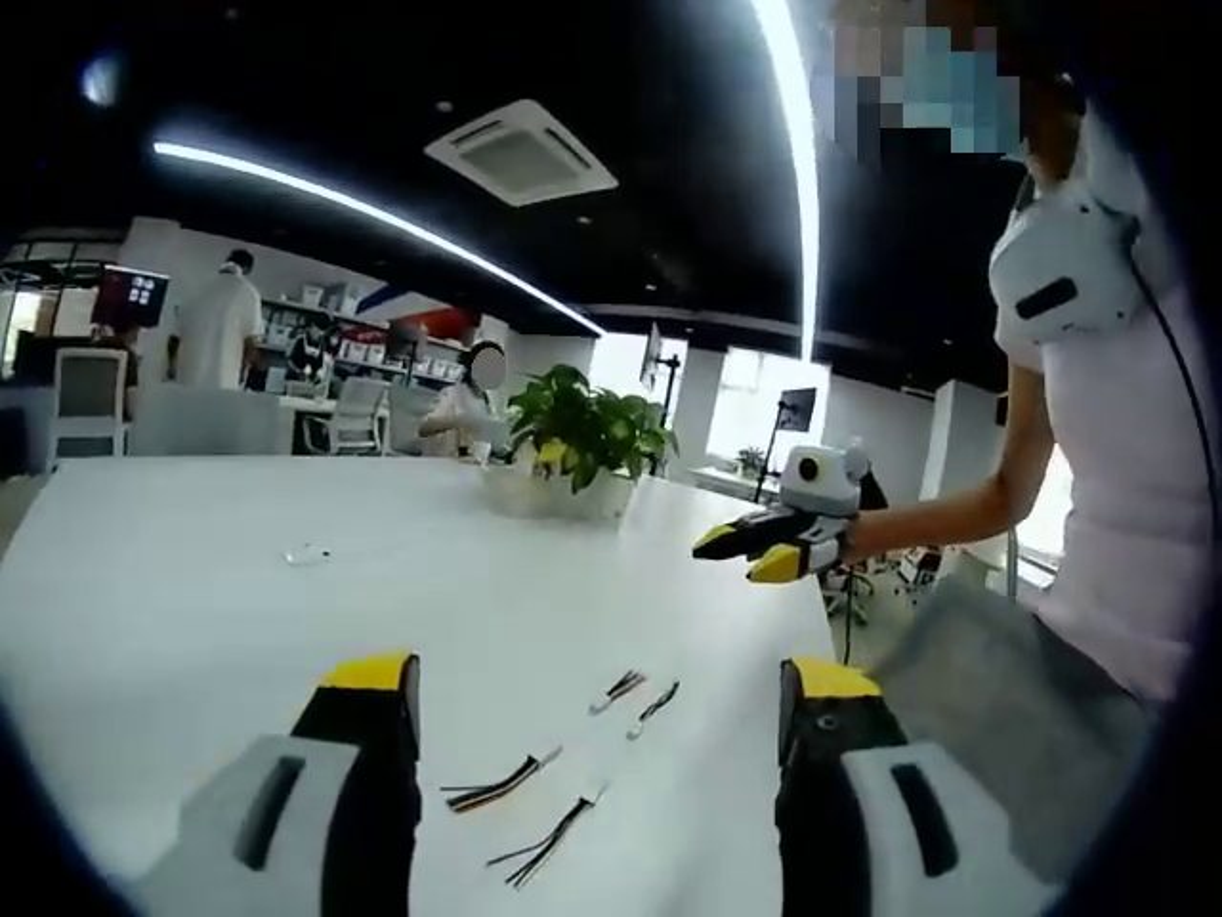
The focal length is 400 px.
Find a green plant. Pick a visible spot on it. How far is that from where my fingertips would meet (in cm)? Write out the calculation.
Where the fingertips would meet: at (599, 630), depth ≈ 12.4 cm
Green plant: at (587, 430), depth ≈ 82.4 cm
Ahead = object depth - fingertip depth = 82.4 - 12.4 = 70.0 cm
Right of the fingertips ≈ -4.0 cm
Down from the fingertips ≈ -14.1 cm
Distance = √(ahead² + right² + down²) = √(70.0² + (-4.0)² + (-14.1)²) = 71.5 cm
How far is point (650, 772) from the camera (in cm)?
21.4
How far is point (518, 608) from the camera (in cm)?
41.9
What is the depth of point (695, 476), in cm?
373.6
